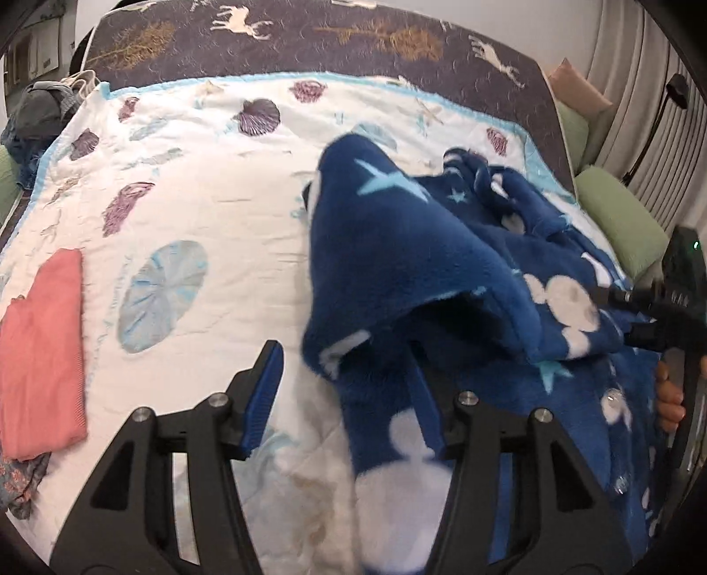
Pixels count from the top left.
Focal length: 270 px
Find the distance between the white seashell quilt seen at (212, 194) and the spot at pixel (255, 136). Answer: Between the white seashell quilt seen at (212, 194) and the spot at pixel (255, 136), the distance is 0.297 m.
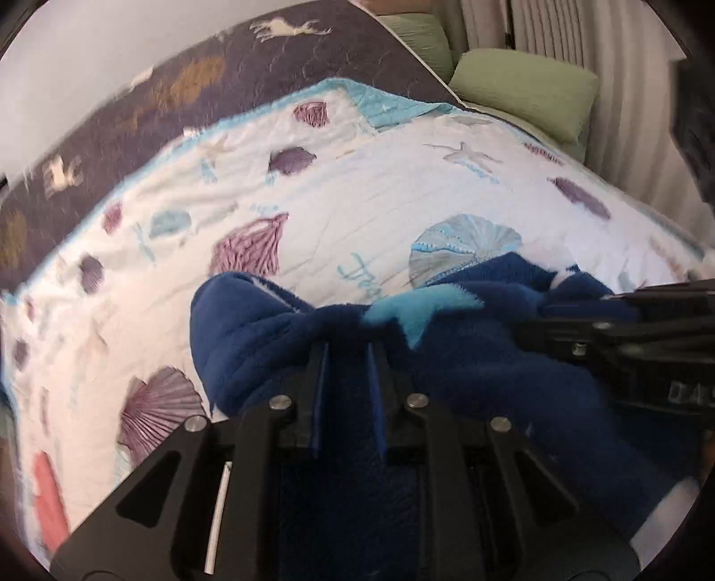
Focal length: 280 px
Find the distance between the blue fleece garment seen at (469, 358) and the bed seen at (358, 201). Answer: Between the blue fleece garment seen at (469, 358) and the bed seen at (358, 201), the distance is 0.197 m.
